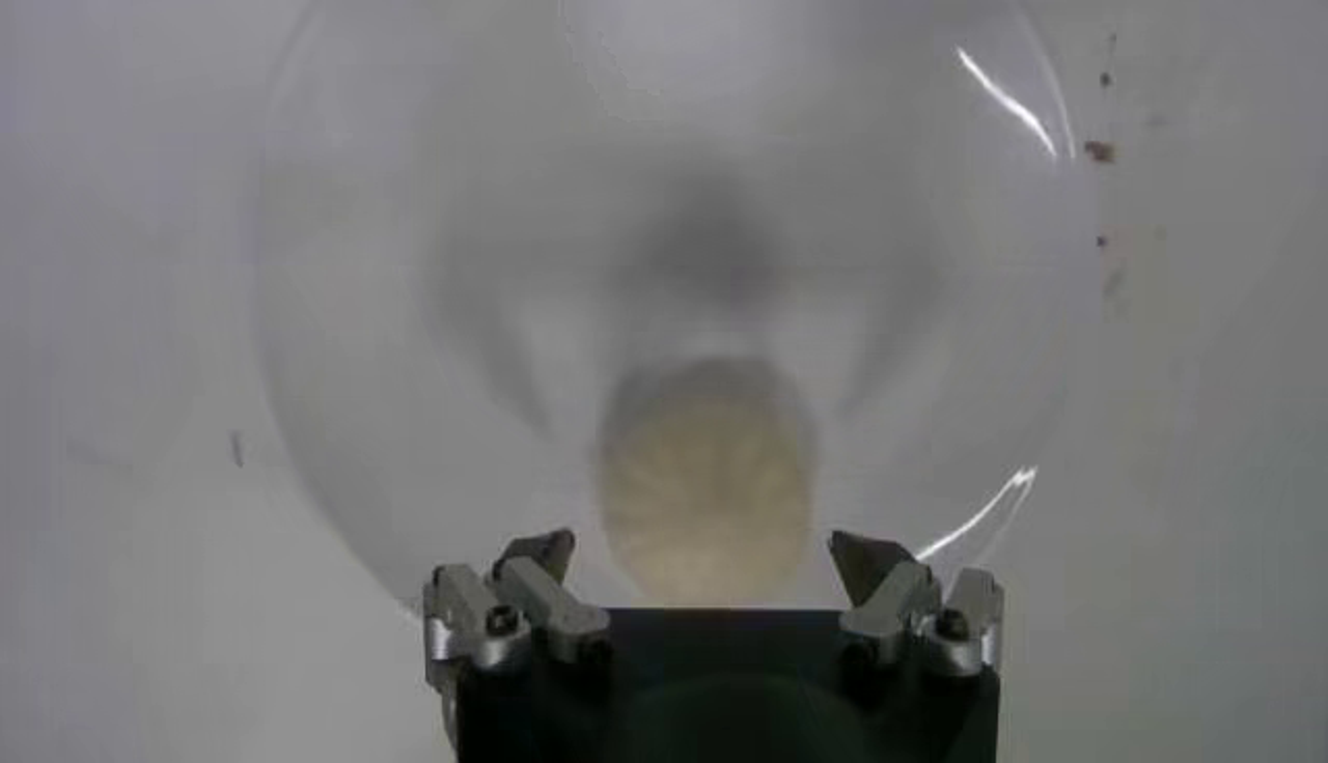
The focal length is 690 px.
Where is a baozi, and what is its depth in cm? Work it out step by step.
Position in the image: (706, 494)
Opposite edges: (600, 485), (808, 485)
Apparent size = 808 - 600 = 208 px
True size ≈ 8.5 cm
Distance from the camera = focal length · true size / apparent size = 690 · 8.5 / 208 = 28.2 cm
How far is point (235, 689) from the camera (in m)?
0.263
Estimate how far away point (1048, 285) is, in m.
0.297
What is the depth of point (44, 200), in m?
0.236
